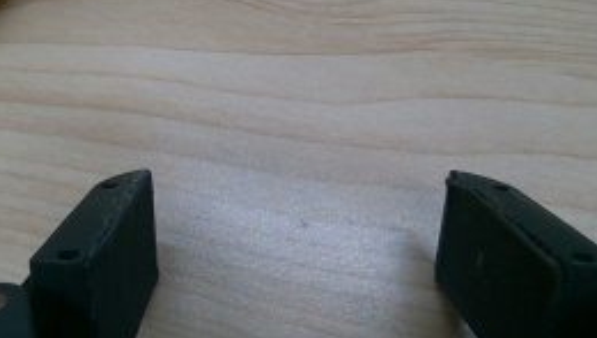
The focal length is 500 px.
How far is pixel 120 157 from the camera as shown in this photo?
11.6cm

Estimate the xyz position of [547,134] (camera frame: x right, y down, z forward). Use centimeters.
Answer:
(6.1, -0.8, 12.8)

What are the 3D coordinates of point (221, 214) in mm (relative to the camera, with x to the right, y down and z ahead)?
(-17, 10, 111)

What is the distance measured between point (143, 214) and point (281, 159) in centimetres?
4.4

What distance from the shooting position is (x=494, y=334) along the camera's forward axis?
0.253ft

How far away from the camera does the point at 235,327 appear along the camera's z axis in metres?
0.099

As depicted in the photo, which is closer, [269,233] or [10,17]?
[269,233]

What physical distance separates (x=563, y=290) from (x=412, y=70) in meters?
0.082

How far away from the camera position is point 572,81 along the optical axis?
137mm

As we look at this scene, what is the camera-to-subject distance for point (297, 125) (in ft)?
0.409

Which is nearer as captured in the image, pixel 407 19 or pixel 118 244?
pixel 118 244

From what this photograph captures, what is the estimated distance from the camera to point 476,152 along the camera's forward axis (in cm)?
12.4

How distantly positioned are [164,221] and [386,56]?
0.074 metres

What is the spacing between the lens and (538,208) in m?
0.079

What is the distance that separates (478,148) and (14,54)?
0.123 meters

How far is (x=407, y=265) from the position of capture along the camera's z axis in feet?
0.357

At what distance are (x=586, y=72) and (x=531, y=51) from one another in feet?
0.048

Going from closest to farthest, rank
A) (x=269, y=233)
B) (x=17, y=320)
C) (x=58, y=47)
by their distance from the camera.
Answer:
(x=17, y=320), (x=269, y=233), (x=58, y=47)

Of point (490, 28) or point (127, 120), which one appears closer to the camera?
point (127, 120)

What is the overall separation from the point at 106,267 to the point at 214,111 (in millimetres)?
65

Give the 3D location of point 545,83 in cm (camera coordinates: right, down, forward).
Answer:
(6.4, -2.2, 13.7)

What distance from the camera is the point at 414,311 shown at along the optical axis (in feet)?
0.340

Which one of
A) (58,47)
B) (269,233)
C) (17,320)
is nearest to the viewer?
(17,320)
